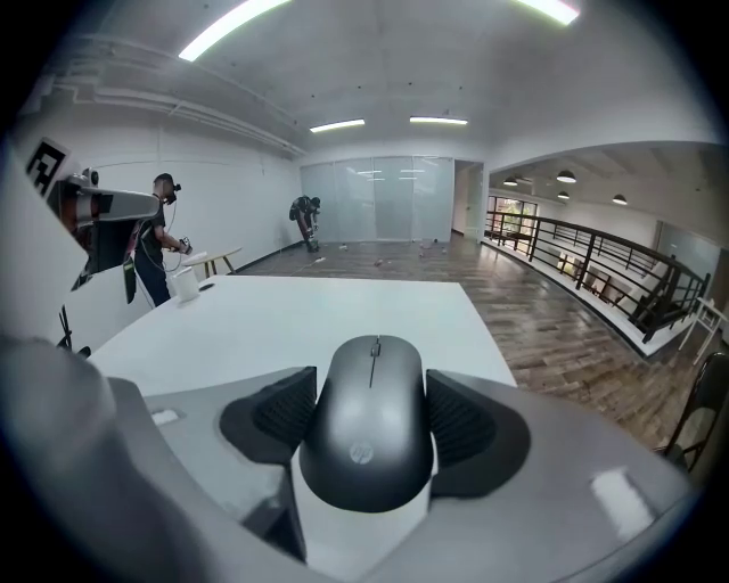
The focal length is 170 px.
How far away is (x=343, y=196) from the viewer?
4.17 meters

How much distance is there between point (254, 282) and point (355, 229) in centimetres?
442.4

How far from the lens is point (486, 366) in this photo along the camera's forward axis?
0.617ft

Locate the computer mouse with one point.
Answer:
[367,434]

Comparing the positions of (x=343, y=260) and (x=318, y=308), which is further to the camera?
(x=343, y=260)

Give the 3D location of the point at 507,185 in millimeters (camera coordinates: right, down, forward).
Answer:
(4250, -3309, 4037)

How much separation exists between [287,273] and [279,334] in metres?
2.64

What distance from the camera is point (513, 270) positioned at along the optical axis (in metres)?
2.40

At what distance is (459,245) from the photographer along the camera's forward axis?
3.96 metres

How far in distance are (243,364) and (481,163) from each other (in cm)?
555.1

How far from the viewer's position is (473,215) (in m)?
4.25

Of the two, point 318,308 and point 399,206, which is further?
point 399,206

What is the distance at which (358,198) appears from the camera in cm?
416.6

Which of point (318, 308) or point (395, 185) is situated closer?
point (318, 308)

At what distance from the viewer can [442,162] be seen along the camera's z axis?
349.1 cm

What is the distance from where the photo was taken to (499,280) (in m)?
2.08

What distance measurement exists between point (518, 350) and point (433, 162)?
14.461 feet

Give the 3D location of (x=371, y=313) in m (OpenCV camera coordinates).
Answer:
(0.003, 0.038, 0.293)
